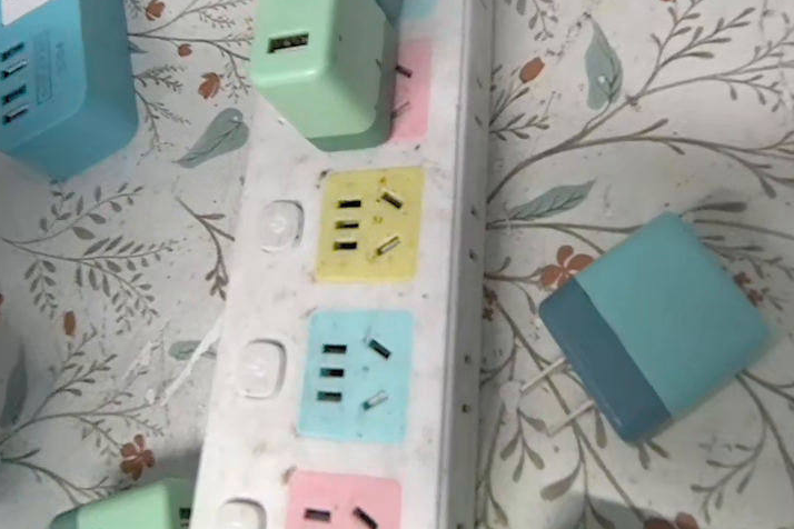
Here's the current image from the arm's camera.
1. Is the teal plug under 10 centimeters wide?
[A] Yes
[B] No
A
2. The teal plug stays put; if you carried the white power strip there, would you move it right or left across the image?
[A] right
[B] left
A
